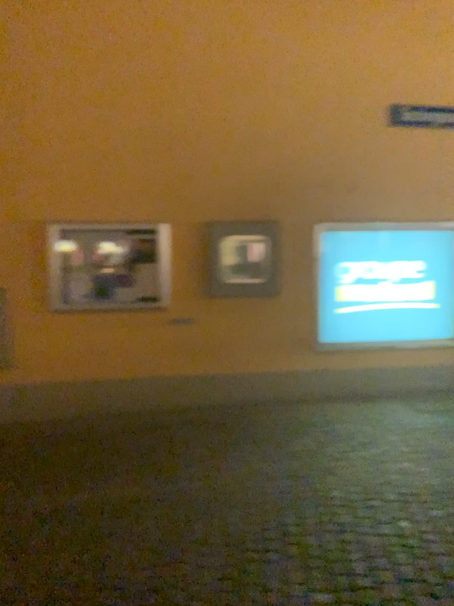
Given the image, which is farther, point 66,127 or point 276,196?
point 276,196

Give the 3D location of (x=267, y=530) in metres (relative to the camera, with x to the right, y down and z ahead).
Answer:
(0.23, 1.28, 2.81)

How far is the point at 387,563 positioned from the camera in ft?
8.19

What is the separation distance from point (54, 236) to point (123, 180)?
0.80 metres

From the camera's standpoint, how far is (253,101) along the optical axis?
4.76 metres

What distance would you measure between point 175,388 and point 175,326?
599 millimetres

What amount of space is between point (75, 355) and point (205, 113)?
8.31 feet

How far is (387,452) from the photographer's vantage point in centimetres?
379

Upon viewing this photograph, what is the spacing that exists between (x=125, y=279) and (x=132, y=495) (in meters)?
2.07

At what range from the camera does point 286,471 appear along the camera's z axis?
354 cm

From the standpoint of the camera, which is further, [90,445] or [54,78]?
[54,78]

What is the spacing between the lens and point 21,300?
4621mm

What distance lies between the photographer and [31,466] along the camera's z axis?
3.75 meters

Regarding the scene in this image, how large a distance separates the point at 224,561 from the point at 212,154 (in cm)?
344

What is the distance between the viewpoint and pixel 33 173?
4.53 m

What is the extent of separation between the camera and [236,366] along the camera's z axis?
500 cm

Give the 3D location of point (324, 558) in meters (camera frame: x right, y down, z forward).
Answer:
(0.49, 1.30, 2.55)

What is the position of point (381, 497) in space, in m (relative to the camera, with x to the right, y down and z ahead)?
(0.95, 1.23, 3.14)

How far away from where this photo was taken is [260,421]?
449 cm

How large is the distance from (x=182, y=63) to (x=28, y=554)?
4013mm

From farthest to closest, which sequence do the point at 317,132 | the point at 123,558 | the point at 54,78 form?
the point at 317,132, the point at 54,78, the point at 123,558

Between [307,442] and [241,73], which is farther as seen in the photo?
[241,73]

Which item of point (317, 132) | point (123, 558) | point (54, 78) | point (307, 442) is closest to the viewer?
point (123, 558)
